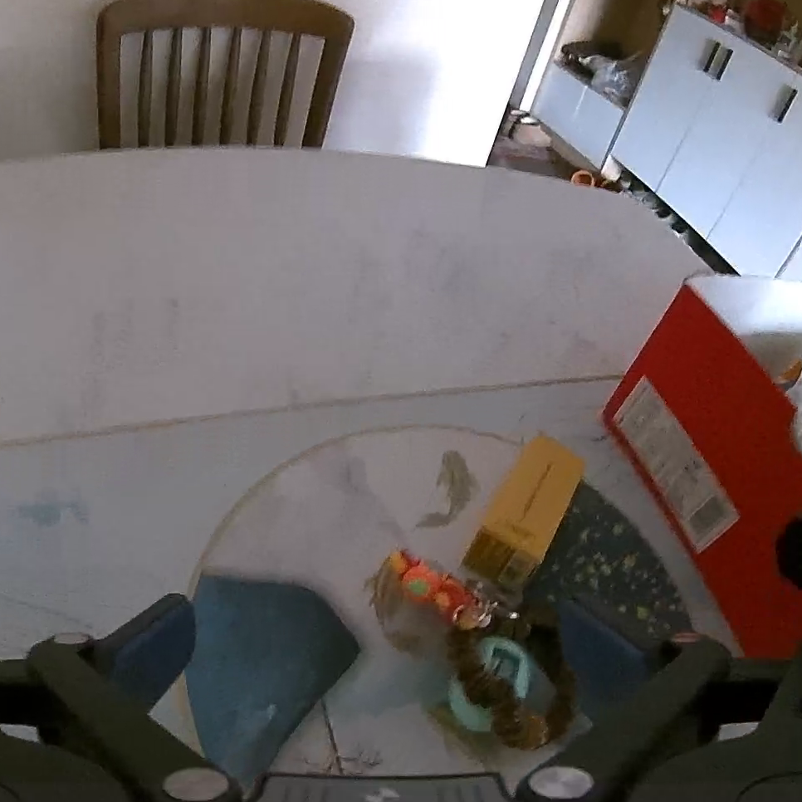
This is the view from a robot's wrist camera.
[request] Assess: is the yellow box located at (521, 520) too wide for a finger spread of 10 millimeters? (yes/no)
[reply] Yes
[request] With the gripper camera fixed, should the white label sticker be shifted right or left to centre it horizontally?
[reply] Left
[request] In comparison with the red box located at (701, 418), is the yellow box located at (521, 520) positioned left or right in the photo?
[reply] Left
